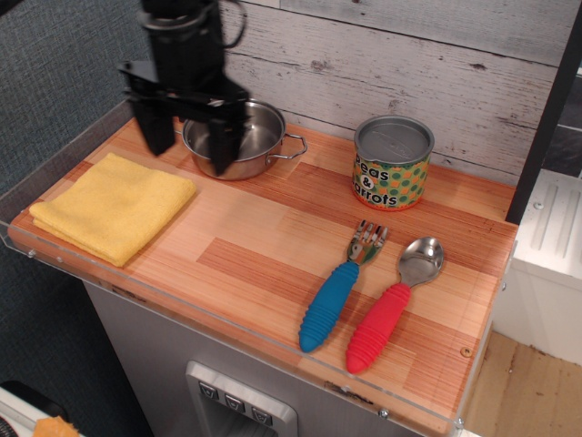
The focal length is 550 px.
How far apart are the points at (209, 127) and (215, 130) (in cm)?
0.4
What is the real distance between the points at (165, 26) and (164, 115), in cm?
9.3
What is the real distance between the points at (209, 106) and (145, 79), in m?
0.046
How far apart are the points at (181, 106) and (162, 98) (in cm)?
1.7
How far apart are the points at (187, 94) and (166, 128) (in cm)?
6.3
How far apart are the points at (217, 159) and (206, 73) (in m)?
0.059
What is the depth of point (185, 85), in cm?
36.1
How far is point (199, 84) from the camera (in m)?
0.370
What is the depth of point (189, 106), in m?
0.384
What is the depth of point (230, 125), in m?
0.373
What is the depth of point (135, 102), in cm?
39.0
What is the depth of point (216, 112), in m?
0.371
